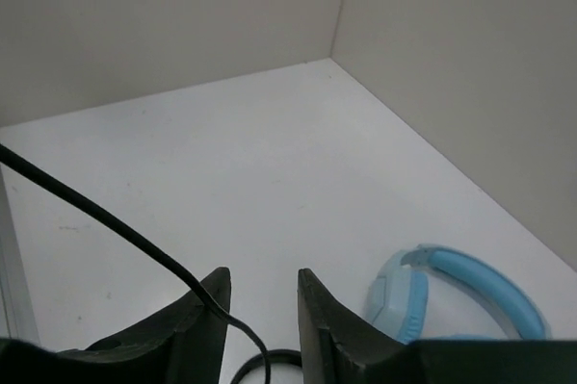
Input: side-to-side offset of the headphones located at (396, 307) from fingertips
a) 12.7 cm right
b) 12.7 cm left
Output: a
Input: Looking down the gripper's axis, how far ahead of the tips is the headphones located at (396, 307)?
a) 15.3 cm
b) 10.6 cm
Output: b
